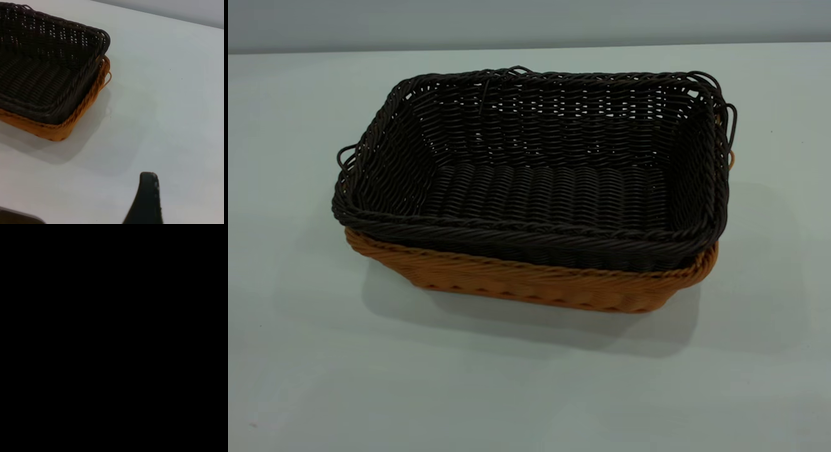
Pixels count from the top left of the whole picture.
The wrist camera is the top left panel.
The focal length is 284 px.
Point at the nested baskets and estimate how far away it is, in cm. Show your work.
Position in the image: (44, 78)
Edge pixels: (14, 126), (50, 15)
Size in the image = sqrt((50 - 14)^2 + (126 - 15)^2) = 117 px
Actual size ≈ 21.4 cm
Depth = focal length * actual size / size in the image = 284 * 21.4 / 117 = 51.9 cm
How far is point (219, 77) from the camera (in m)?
0.622
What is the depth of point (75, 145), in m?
0.506
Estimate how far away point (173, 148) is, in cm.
51.5
